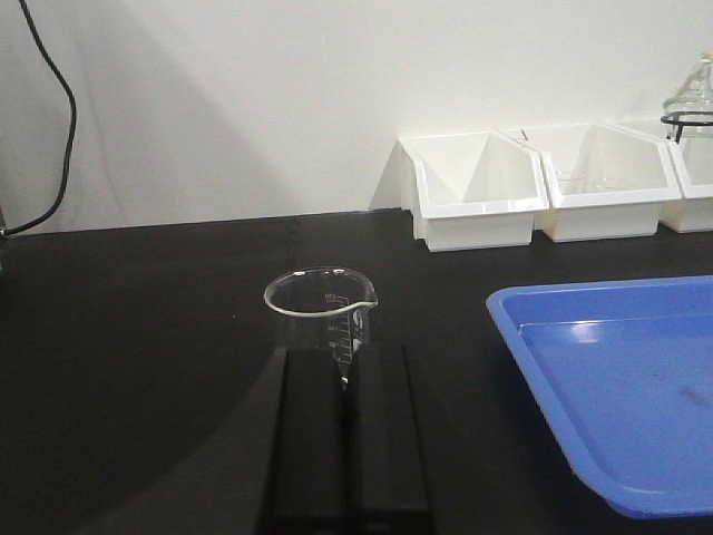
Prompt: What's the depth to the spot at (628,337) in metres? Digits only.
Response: 0.480

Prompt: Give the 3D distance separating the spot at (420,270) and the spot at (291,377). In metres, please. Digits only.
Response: 0.563

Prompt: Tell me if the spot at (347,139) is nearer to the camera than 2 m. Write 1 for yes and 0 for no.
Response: 1

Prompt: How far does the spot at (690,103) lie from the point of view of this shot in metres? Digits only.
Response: 0.726

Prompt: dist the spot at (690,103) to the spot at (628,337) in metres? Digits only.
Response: 0.419

